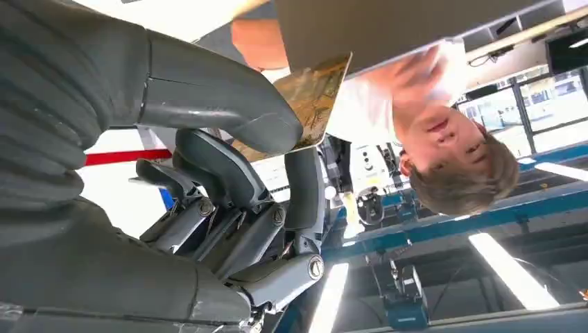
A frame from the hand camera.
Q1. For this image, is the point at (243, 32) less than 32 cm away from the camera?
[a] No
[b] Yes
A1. a

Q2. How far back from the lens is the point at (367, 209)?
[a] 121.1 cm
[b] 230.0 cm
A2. b

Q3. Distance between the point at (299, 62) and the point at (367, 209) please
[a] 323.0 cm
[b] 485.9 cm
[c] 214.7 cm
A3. c

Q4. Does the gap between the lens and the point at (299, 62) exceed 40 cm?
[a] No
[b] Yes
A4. a

